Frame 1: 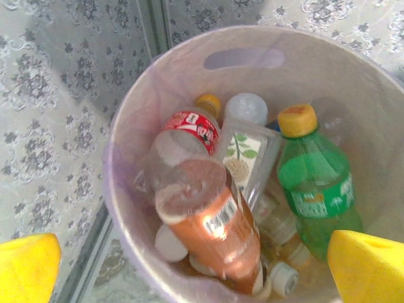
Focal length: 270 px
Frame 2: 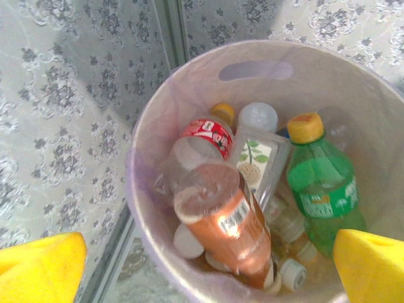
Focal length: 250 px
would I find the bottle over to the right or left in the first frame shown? Right.
